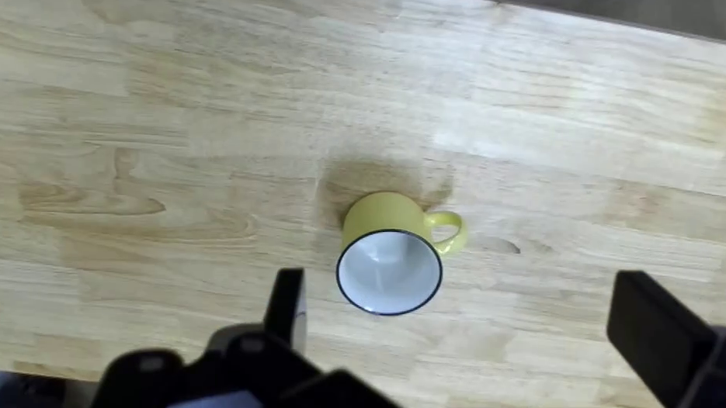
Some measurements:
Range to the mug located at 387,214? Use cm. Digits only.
52.0
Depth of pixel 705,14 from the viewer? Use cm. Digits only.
117.9
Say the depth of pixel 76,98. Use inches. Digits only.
20.5
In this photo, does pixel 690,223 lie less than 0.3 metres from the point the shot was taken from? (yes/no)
no
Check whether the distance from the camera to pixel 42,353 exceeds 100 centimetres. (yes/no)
no
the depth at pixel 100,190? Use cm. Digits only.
56.7
